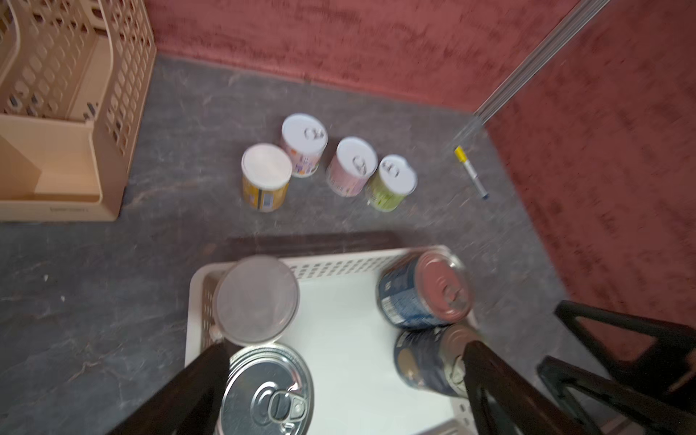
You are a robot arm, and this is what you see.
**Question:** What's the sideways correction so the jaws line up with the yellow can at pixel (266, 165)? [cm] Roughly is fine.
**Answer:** left by 11 cm

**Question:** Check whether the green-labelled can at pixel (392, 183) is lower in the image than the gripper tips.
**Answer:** no

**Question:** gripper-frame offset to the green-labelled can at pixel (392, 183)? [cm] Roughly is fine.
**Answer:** right by 8 cm, then down by 6 cm, then forward by 34 cm

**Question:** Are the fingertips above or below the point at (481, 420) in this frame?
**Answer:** above

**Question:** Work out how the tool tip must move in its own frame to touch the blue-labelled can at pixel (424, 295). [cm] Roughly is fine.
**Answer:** right by 9 cm, then down by 12 cm, then forward by 16 cm

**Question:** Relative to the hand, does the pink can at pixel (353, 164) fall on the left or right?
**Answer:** right

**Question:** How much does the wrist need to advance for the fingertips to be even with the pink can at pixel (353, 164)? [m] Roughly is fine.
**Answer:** 0.34 m

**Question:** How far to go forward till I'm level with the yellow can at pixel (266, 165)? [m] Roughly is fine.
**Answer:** 0.26 m

